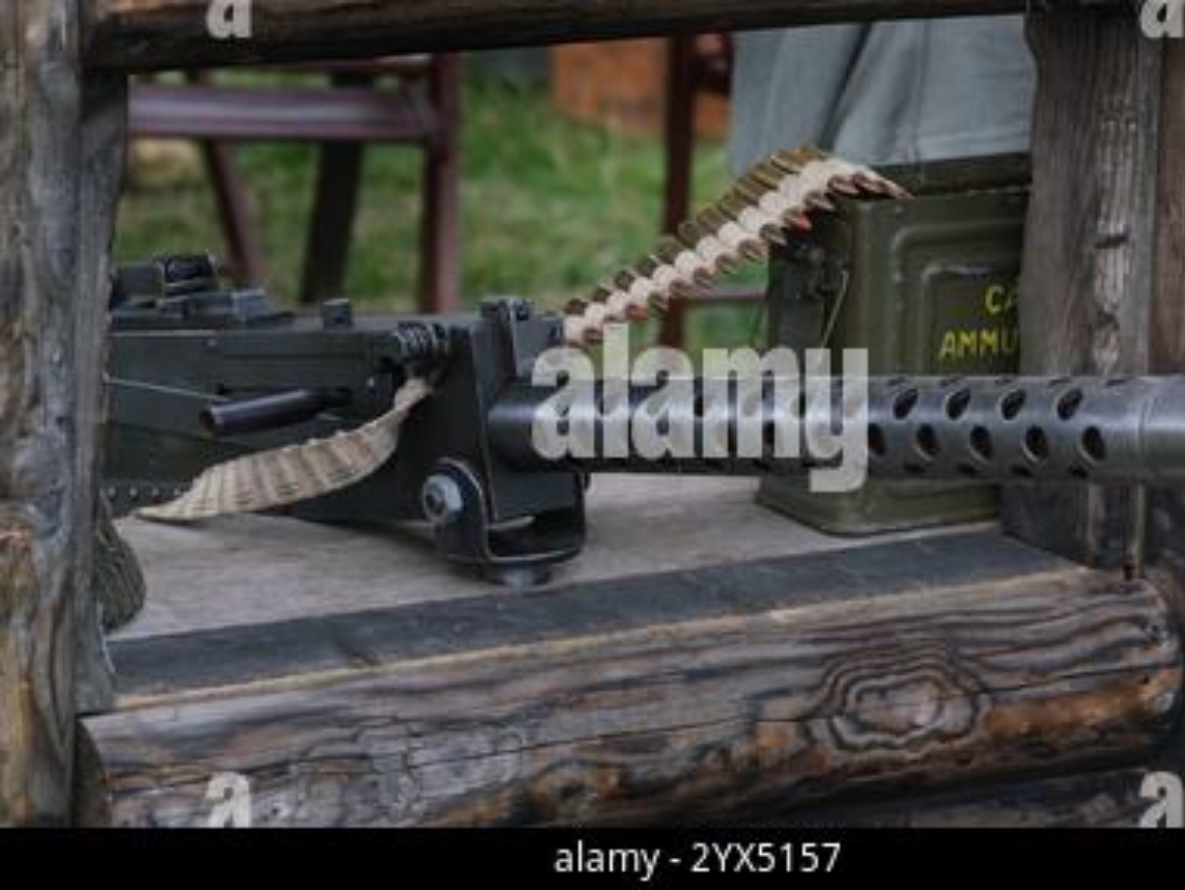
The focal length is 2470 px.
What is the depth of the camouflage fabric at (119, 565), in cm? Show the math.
Opposite edges: (100, 496), (127, 625)
Actual size ≈ 11.8 cm
Size in pixels = sqrt((127 - 100)^2 + (625 - 496)^2) = 132 px
Distance = focal length * actual size / size in pixels = 2470 * 11.8 / 132 = 220.8 cm
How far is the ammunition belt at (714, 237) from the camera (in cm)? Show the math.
Opposite edges: (561, 332), (884, 175)
Actual size ≈ 38.3 cm
Size in pixels = sqrt((884 - 561)^2 + (332 - 175)^2) = 359 px
Distance = focal length * actual size / size in pixels = 2470 * 38.3 / 359 = 263.5 cm
